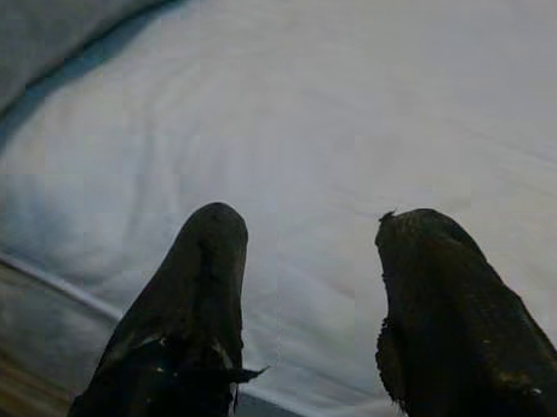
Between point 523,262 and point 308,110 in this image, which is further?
point 308,110

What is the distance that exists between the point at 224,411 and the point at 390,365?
32mm

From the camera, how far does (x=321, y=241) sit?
0.331m

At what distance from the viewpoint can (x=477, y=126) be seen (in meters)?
0.390

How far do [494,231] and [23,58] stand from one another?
38.7 cm

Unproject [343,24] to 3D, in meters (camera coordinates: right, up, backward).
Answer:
(0.068, 0.195, -0.506)

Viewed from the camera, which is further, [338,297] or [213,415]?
[338,297]

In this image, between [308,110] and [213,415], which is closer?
[213,415]

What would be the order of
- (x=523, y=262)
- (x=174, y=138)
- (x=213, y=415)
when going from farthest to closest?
1. (x=174, y=138)
2. (x=523, y=262)
3. (x=213, y=415)

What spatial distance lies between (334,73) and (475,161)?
0.153 meters

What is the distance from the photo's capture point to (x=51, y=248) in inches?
14.89

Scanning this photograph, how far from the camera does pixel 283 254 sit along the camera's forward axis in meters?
0.331

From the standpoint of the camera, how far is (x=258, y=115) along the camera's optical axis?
40.2 centimetres

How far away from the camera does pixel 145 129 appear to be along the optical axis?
1.303 feet

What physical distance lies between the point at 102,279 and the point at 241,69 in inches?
8.80

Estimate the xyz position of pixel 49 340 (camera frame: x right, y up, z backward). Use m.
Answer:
(-0.214, -0.123, -0.456)

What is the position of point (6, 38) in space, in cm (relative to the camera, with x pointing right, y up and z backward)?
(-21.4, 13.4, -37.3)

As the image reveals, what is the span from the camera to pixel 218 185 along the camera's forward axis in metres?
0.358

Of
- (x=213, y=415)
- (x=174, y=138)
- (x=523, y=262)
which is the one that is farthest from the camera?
(x=174, y=138)

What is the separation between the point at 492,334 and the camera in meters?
0.063

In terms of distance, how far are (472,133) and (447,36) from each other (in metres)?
0.155

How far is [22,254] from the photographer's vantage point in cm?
39.9

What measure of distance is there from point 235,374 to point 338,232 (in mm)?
268
